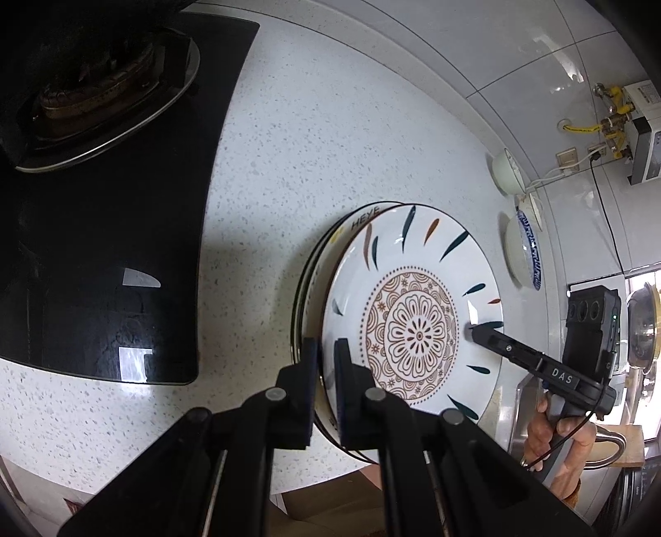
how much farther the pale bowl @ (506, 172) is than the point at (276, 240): 25.9 cm
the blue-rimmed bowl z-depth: 36.2 cm
